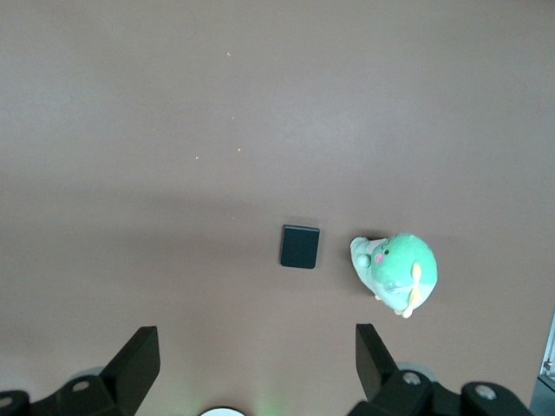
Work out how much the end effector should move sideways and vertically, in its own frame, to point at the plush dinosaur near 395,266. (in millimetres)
right 192 millimetres; down 68 millimetres
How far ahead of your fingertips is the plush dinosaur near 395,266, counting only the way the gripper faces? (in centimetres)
around 34.2 centimetres
